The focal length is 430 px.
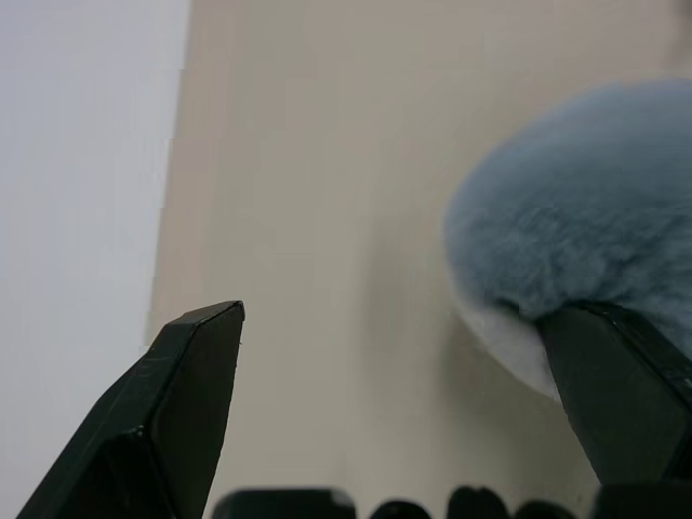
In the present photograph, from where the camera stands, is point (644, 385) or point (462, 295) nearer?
point (644, 385)

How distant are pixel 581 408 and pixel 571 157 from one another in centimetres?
4.9

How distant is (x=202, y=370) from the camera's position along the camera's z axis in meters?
0.08

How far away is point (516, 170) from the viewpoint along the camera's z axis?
0.09m

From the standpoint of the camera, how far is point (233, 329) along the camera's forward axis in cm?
9.7

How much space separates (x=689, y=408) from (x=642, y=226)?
3.5cm

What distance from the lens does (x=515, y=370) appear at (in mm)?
110

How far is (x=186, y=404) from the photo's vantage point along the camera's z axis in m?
0.07

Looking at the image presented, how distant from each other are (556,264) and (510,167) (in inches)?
0.87

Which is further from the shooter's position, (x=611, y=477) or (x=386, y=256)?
(x=386, y=256)

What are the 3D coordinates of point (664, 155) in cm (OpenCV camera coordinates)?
(5.8, -2.0, 7.6)

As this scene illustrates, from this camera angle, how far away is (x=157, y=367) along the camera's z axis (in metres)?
0.07

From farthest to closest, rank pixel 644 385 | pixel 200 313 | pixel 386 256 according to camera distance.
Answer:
pixel 386 256 > pixel 200 313 > pixel 644 385

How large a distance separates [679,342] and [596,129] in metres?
0.04

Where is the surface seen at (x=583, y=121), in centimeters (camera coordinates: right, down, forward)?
(4.9, -2.9, 8.6)

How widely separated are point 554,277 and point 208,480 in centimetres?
7.8

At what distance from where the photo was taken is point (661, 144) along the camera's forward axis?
7.7 cm

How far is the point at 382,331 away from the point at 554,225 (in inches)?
4.99

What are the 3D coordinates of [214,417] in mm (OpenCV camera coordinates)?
(-25, 30, 81)

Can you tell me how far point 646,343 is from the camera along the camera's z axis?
0.07m

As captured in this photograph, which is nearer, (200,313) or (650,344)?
(650,344)

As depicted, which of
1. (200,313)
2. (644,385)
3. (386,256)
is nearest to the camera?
(644,385)

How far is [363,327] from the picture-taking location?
21.3cm
